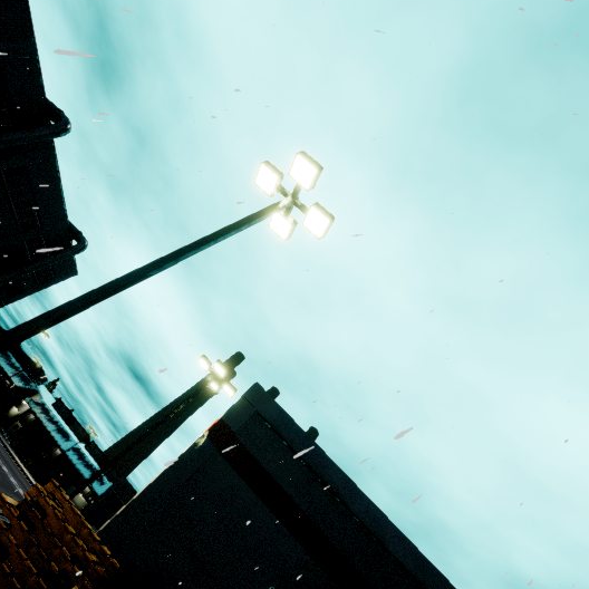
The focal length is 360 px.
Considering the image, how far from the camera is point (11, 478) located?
36.2 m

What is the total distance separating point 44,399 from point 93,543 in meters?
86.2

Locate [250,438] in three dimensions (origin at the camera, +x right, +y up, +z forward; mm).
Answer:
(-2035, -6515, 16356)

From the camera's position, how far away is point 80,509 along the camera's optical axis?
6709cm

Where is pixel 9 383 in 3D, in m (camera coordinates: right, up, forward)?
(-55.24, -16.97, 69.14)

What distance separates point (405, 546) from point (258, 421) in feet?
27.1

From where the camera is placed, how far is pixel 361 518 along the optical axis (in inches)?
622

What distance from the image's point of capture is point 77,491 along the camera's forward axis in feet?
43.3

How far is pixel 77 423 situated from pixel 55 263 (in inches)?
2120

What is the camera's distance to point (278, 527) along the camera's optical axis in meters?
14.7

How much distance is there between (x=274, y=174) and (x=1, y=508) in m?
8.55

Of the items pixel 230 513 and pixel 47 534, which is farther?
pixel 230 513

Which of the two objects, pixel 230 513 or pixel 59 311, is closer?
pixel 59 311

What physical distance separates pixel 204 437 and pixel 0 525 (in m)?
9.90

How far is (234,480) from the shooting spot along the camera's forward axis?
1518cm

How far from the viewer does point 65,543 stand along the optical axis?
6103 mm

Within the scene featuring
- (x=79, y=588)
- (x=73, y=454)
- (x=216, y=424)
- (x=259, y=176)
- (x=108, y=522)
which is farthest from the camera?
(x=73, y=454)

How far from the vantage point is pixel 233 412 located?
16.6m

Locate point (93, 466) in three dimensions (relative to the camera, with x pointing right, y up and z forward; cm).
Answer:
(-3949, -3350, 7038)

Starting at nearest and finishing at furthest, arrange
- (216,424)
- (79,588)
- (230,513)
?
(79,588), (230,513), (216,424)

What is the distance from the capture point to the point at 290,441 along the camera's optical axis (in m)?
16.7

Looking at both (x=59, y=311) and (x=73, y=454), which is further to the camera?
(x=73, y=454)

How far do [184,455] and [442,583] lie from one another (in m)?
12.1
